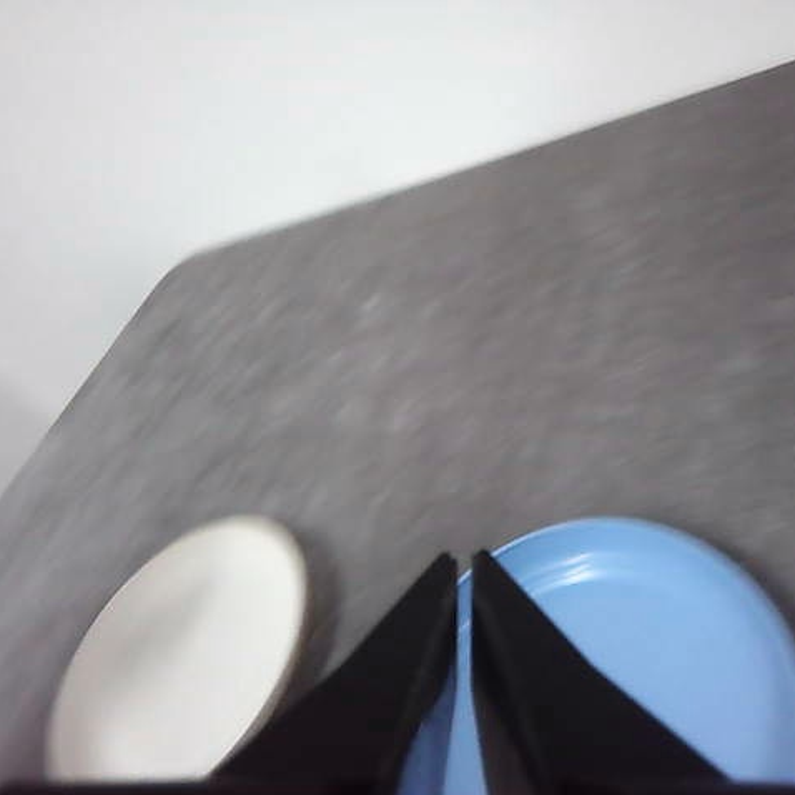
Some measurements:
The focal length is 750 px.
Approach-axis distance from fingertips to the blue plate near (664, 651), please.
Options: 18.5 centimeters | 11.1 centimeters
18.5 centimeters

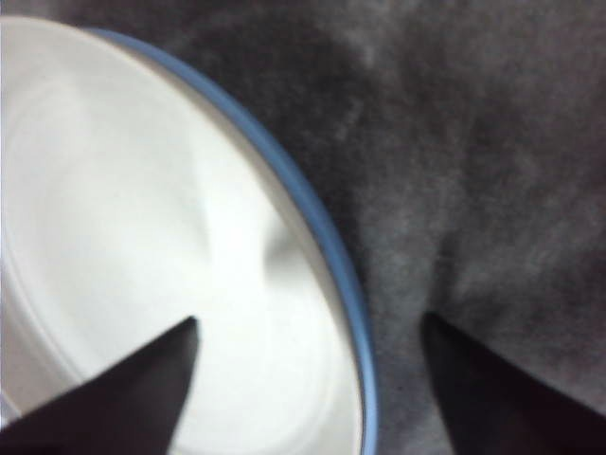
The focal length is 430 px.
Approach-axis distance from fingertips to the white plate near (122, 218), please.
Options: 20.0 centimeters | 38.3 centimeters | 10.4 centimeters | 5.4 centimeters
5.4 centimeters

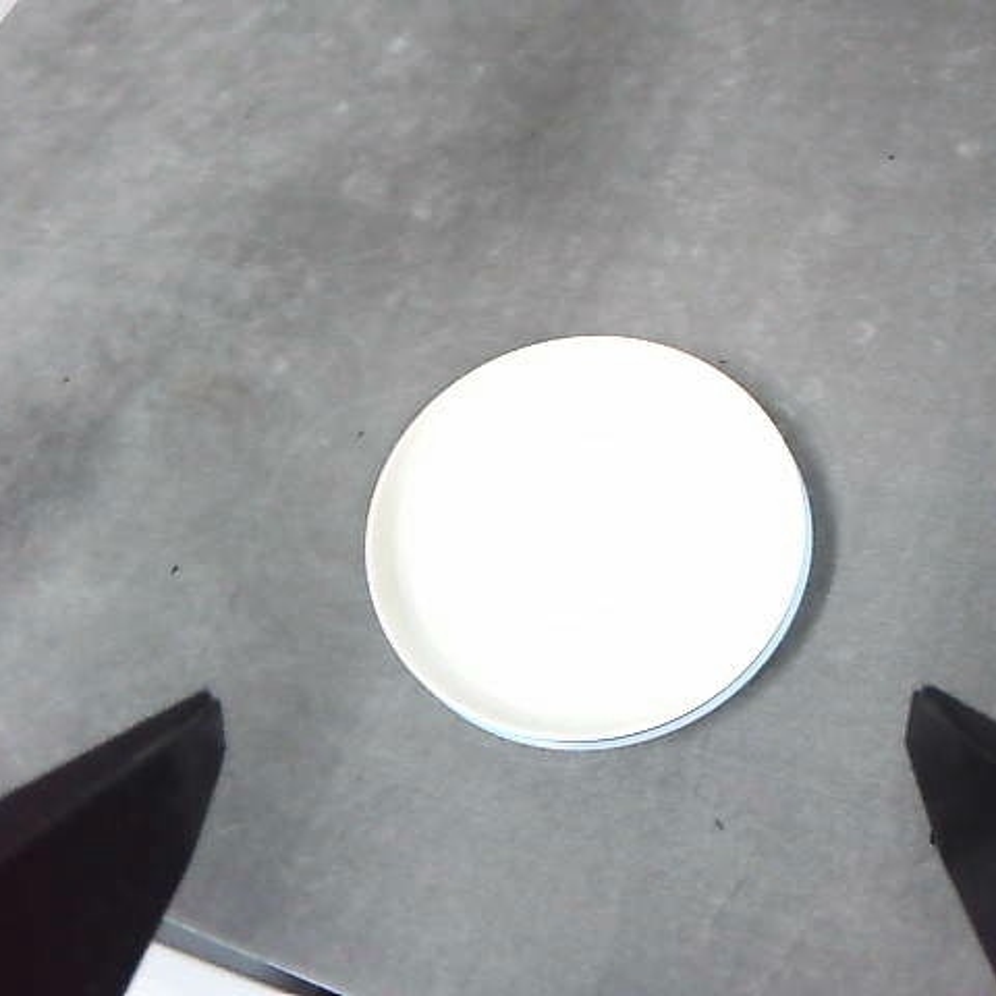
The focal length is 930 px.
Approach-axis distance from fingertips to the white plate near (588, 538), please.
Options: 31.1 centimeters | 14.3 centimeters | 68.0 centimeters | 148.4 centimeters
31.1 centimeters

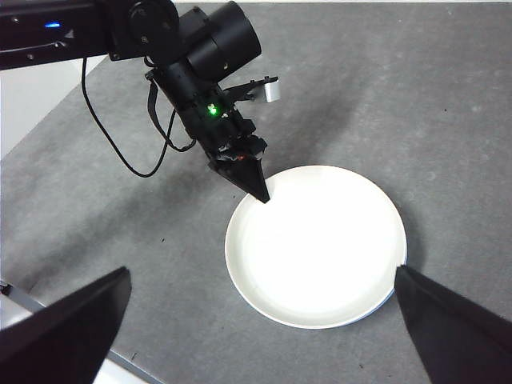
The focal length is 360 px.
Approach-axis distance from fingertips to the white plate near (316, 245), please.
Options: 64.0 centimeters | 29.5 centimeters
29.5 centimeters

